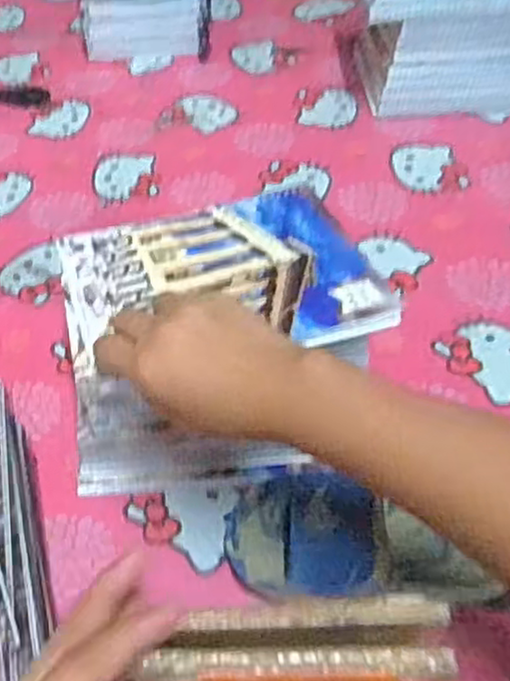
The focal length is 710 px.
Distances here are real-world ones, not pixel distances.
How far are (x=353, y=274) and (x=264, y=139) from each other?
1.164 ft

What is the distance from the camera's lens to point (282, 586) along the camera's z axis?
18.16 inches

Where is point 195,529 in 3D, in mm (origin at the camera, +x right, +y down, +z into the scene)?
(-46, 130, 498)

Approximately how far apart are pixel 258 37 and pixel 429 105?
0.920 feet

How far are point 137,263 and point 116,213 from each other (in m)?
0.231

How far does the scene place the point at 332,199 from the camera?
737mm

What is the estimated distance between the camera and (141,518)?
50.2 centimetres

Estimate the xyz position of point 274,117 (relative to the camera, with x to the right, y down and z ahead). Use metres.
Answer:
(0.016, -0.263, 0.832)

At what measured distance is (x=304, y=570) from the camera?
1.513 feet

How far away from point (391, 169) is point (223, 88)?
0.246 metres

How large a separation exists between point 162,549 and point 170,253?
0.209m

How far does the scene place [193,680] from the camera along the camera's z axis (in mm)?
335

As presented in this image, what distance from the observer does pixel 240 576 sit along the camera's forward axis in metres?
0.467

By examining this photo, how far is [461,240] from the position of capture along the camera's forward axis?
27.73 inches

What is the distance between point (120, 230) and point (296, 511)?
0.237 meters

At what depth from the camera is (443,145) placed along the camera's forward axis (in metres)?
0.800

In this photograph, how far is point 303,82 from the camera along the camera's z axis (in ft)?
2.886

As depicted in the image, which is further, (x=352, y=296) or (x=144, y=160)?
(x=144, y=160)

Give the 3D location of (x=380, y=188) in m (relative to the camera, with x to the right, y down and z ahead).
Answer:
(0.122, -0.159, 0.755)
